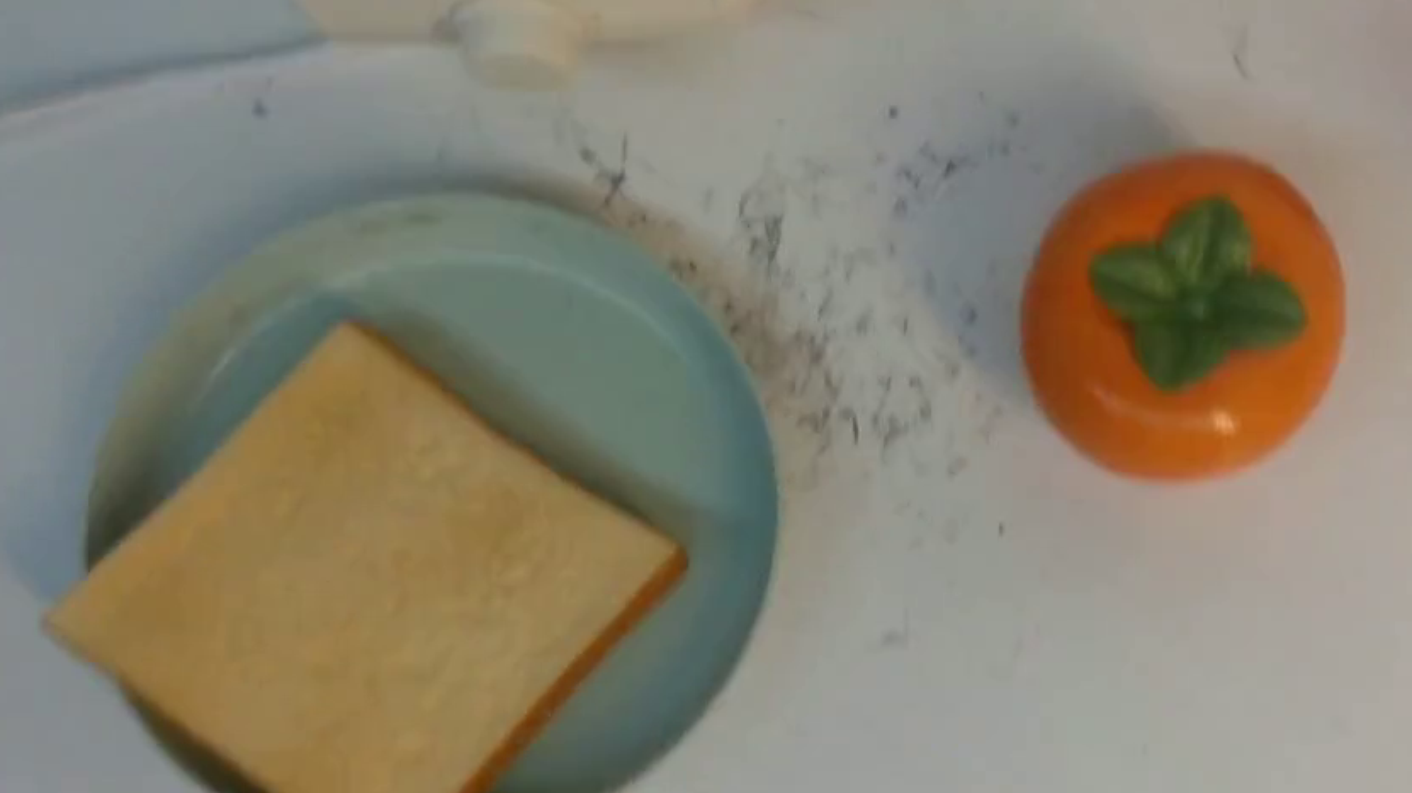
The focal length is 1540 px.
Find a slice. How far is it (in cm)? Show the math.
Pixel: (374, 591)
Opposite edges: (215, 455), (530, 737)
Span in pixels = sqrt((530 - 215)**2 + (737 - 455)**2) = 423 px
Actual span ~ 12.0 cm
Depth = focal length * actual span / span in pixels = 1540 * 12.0 / 423 = 43.7 cm
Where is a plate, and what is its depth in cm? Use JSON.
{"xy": [541, 314], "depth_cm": 45.8}
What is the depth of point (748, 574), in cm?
43.6
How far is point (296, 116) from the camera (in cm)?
48.0
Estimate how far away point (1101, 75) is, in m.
0.47
